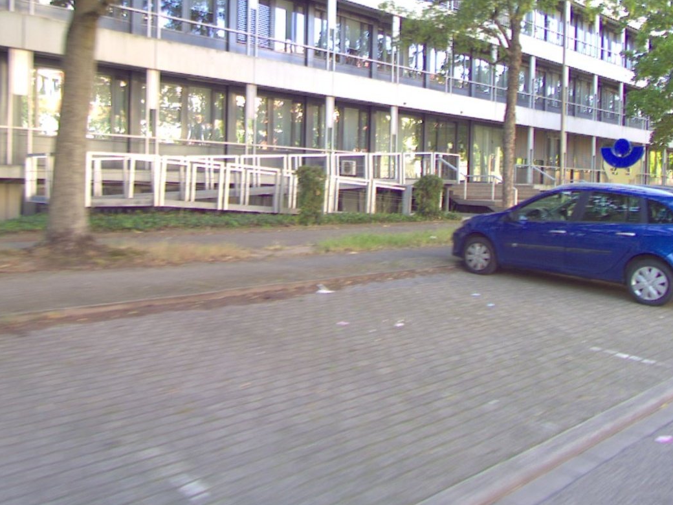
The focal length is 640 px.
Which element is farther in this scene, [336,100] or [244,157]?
[336,100]

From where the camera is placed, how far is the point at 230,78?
2000cm

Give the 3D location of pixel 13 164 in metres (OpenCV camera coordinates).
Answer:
(-8.75, -2.27, 16.41)

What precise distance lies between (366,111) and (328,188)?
930cm

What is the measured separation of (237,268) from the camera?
920cm

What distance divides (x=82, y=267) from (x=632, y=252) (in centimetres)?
724

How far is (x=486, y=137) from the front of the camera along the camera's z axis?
3405cm

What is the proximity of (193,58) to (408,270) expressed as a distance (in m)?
11.9

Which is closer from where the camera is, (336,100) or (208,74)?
(208,74)

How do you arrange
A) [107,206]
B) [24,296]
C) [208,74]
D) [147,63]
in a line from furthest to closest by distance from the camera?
[208,74]
[147,63]
[107,206]
[24,296]

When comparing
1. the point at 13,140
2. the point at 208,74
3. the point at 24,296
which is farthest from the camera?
the point at 208,74

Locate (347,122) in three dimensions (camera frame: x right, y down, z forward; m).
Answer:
(0.44, -5.09, 26.10)

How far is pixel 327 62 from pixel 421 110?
734cm

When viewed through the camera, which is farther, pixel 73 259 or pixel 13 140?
pixel 13 140

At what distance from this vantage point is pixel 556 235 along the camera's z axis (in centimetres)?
976

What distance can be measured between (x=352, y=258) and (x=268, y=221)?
542 centimetres

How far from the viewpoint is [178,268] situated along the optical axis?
29.0ft

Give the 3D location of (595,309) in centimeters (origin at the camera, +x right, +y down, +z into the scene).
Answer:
(304, 63, 815)

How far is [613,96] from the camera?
153 ft

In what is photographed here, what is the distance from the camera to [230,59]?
19917 millimetres

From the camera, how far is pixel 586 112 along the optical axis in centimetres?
4115

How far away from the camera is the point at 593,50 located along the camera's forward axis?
38.0 meters

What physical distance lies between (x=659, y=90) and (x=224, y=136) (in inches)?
701
